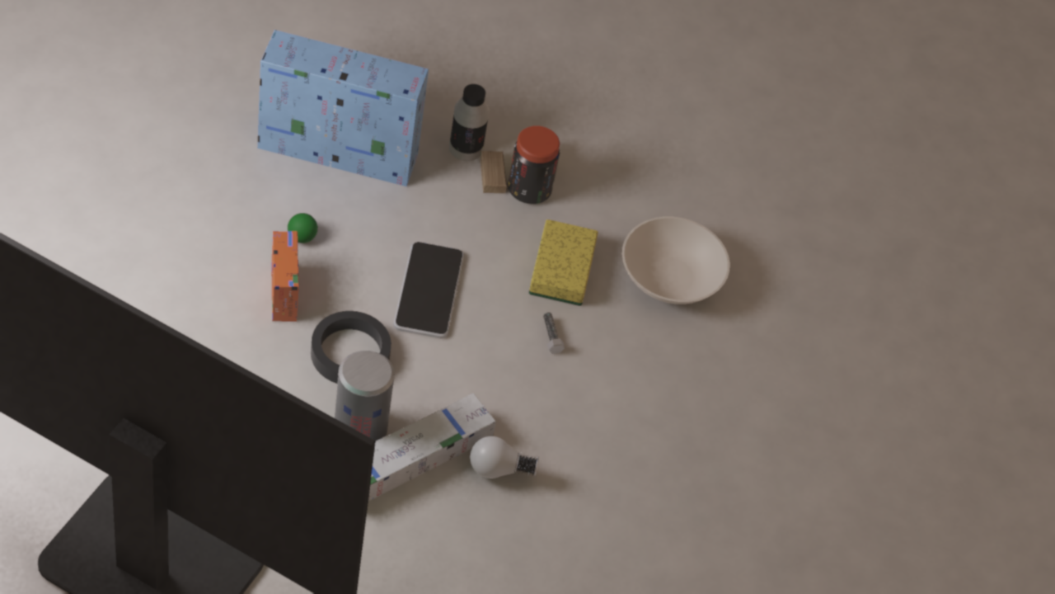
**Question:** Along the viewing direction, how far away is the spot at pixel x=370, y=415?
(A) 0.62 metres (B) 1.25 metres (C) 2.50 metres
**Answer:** C

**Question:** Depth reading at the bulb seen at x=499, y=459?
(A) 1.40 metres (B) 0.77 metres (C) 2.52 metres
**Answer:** C

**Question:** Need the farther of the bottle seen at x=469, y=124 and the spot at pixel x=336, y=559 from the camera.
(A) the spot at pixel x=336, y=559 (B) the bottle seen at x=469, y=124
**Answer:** B

